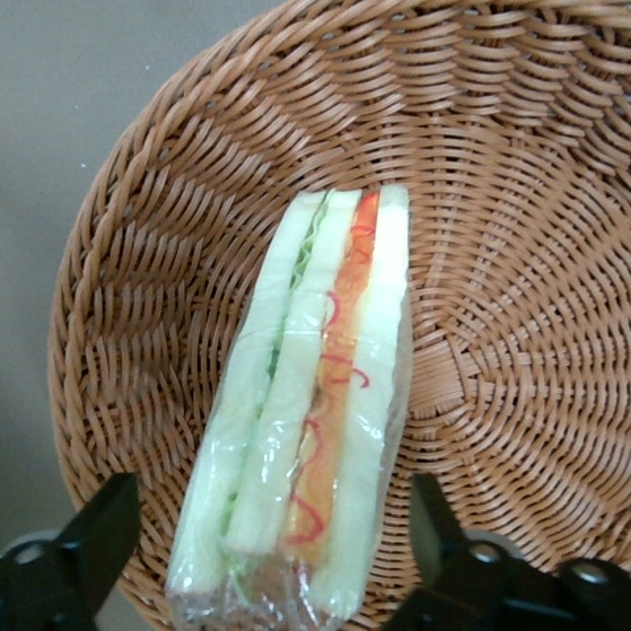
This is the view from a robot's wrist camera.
<question>Suppose someone mistakenly exchanged the positions of the basket weave and the sandwich. Would the basket weave end up on the right or left of the sandwich from this camera's view? Answer in JSON.</question>
<answer>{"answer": "left"}</answer>
<question>With the origin at the sandwich and x increasing to the right in the image, is the basket weave's x coordinate positive or negative? Answer in JSON.</question>
<answer>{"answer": "positive"}</answer>
<question>Suppose the basket weave and the sandwich were aligned directly in front of the lens, one behind the other. Which would be hidden, the basket weave or the sandwich? Answer in JSON.</question>
<answer>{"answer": "the basket weave"}</answer>
<question>Is the claim 'the sandwich is nearer the camera than the basket weave' false? Answer in JSON.</question>
<answer>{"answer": "no"}</answer>
